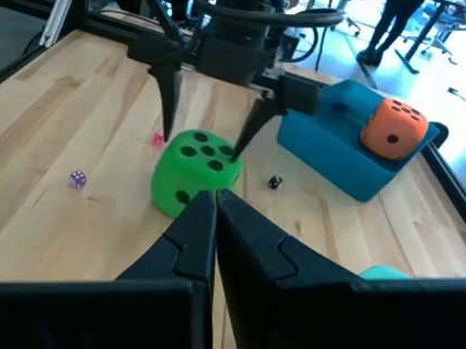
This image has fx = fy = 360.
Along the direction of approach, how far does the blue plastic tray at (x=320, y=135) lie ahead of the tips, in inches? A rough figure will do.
Around 16 in to go.
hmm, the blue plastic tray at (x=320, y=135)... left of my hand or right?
It's right for the blue plastic tray at (x=320, y=135).
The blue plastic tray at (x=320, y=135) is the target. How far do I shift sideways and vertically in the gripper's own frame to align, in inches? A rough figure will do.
It's 7 in right and 4 in down.
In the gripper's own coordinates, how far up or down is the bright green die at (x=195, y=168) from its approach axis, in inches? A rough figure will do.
Move the gripper 4 in down.
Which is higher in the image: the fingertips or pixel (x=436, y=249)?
The fingertips are higher in the image.
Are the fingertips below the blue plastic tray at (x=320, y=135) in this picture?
Yes.
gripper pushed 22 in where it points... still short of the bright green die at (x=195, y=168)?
no
